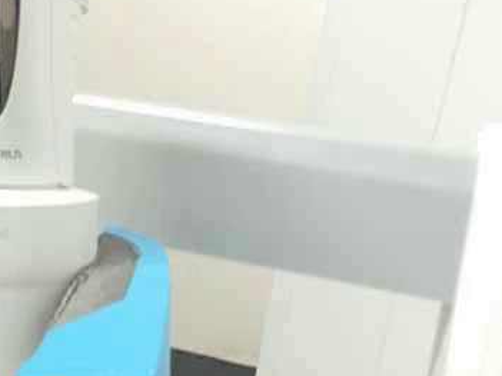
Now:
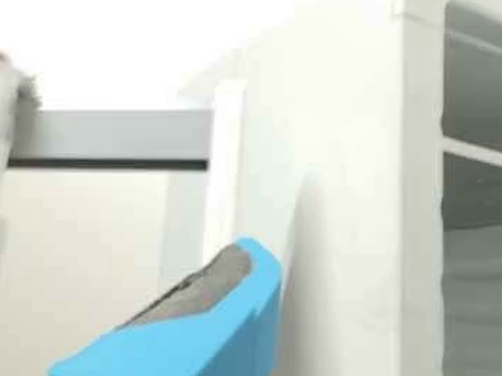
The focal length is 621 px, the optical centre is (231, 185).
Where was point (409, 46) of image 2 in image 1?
out of view
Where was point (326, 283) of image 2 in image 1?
out of view
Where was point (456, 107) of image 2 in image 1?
out of view
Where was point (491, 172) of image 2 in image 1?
out of view
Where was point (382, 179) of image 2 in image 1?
out of view
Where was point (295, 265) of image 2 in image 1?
out of view
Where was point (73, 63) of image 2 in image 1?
out of view
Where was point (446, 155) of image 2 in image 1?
out of view
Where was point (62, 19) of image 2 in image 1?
out of view
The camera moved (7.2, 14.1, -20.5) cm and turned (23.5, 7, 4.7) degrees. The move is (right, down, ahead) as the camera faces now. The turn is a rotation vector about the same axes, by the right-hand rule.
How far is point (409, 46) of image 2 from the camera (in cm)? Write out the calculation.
In image 1: out of view, so can't triangulate
Depth: about 38.8 cm
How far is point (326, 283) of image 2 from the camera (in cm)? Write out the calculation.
In image 1: out of view, so can't triangulate
Depth: about 40.0 cm
